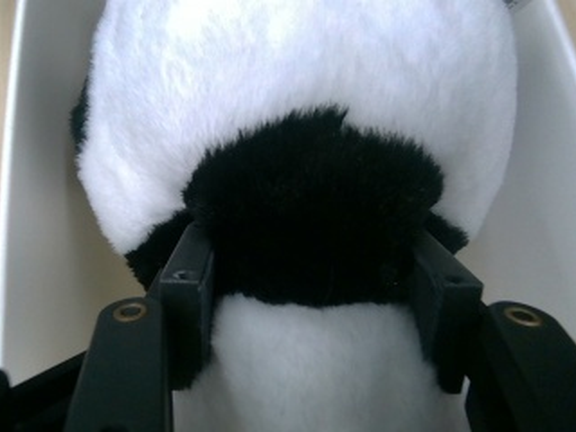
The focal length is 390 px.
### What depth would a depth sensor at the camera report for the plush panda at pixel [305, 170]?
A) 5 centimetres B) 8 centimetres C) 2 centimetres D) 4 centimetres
B

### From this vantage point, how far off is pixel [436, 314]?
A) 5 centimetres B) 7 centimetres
B

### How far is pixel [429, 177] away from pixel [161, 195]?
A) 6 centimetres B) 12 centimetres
A

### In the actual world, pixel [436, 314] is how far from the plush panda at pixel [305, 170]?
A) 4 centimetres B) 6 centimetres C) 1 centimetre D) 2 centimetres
A

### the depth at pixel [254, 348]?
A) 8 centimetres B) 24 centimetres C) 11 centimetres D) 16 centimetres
A

